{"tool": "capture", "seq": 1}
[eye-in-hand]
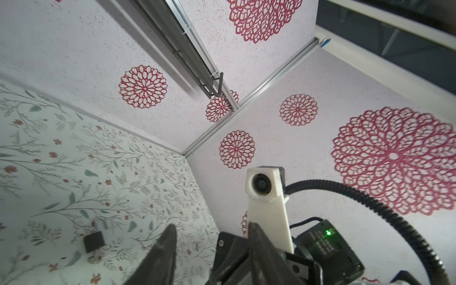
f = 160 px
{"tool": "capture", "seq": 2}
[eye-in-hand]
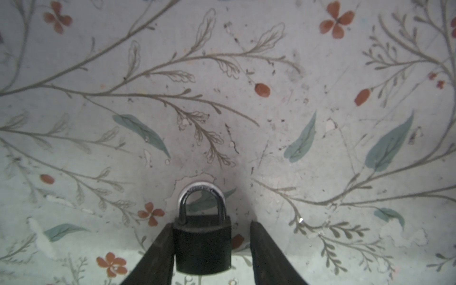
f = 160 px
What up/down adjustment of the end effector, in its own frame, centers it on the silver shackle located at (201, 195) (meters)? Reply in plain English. Shift 0.020 m up to line up.
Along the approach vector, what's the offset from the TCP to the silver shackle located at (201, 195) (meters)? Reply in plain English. Roughly 0.008 m.
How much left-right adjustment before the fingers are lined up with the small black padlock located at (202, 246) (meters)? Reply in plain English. 0.006 m to the left, more or less.
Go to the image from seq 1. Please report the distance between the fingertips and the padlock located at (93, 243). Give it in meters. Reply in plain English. Looks like 0.342 m.
